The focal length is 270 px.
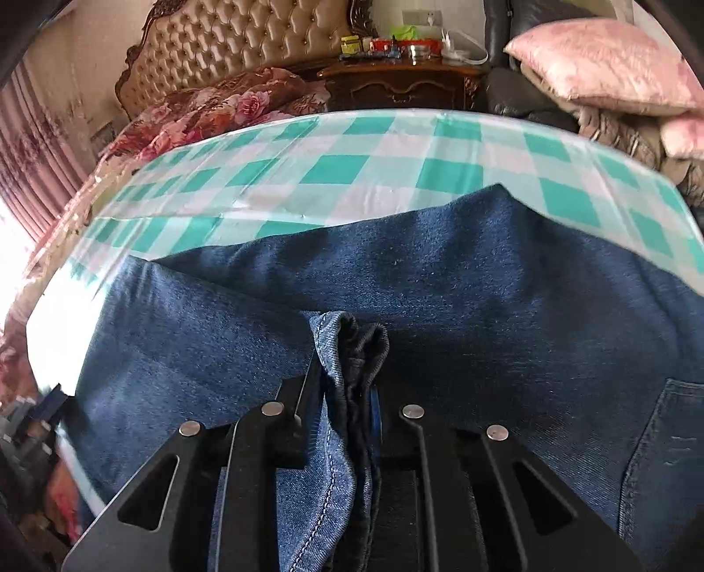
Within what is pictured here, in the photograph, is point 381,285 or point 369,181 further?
point 369,181

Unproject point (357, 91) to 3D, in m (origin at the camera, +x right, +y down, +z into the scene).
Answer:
(0.015, -0.712, 0.775)

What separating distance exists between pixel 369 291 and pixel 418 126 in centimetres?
25.4

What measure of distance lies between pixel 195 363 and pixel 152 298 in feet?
0.271

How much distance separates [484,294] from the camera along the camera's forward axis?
119 mm

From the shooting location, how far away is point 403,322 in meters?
0.123

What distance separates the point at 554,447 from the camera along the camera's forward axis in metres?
0.074

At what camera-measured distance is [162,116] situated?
3.318 ft

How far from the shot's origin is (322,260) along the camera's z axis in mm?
157

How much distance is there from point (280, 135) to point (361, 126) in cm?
12.8

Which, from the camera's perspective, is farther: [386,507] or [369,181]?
[369,181]

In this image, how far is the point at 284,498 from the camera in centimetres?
8.9

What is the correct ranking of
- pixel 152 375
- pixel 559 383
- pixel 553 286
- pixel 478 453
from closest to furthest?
pixel 478 453
pixel 559 383
pixel 553 286
pixel 152 375

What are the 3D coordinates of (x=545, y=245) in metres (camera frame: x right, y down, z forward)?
(0.112, -0.027, 0.127)

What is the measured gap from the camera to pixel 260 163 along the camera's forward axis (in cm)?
29.8

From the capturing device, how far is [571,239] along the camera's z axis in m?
0.125

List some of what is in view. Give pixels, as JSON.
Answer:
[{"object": "headboard", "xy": [246, 49]}]

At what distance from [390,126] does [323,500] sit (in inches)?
14.14
